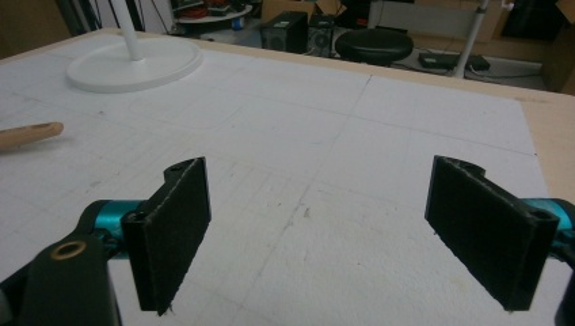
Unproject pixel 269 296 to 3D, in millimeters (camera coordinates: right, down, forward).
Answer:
(-12, 87, 190)

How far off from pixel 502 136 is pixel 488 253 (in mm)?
317

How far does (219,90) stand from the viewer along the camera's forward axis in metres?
0.42

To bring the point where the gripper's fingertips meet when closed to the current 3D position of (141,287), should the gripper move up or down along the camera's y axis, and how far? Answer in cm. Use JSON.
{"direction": "down", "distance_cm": 2.2}

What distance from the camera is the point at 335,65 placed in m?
0.48

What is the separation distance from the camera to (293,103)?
1.261 ft

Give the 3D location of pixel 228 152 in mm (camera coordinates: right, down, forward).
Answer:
(-61, -10, 307)

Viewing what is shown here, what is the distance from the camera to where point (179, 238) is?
3.12 inches

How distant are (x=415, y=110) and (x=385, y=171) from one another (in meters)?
0.13

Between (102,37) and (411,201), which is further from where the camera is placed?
(102,37)

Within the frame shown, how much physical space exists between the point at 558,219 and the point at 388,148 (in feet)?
0.84

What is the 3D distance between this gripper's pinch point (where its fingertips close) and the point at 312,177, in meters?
0.17

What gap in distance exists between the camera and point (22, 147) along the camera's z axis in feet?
1.05

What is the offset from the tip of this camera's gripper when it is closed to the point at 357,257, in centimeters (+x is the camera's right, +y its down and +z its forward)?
(4.2, 6.2, 10.0)

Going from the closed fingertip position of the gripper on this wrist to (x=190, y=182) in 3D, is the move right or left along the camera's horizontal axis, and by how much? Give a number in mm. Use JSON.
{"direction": "left", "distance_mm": 38}

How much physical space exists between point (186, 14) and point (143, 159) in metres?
2.98

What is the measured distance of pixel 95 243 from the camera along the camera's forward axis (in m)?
0.06

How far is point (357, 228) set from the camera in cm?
23.1

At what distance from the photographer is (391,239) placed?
223 mm

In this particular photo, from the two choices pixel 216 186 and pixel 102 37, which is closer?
pixel 216 186

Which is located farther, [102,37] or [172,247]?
[102,37]

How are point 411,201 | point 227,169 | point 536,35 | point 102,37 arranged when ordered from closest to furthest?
point 411,201 < point 227,169 < point 102,37 < point 536,35

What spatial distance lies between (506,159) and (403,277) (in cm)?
18.7

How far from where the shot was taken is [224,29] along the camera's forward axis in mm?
2886

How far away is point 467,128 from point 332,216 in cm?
21.2

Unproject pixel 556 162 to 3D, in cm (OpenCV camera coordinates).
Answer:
(26.6, 0.0, 28.9)

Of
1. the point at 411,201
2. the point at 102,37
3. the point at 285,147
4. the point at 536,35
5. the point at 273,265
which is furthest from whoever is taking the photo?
the point at 536,35
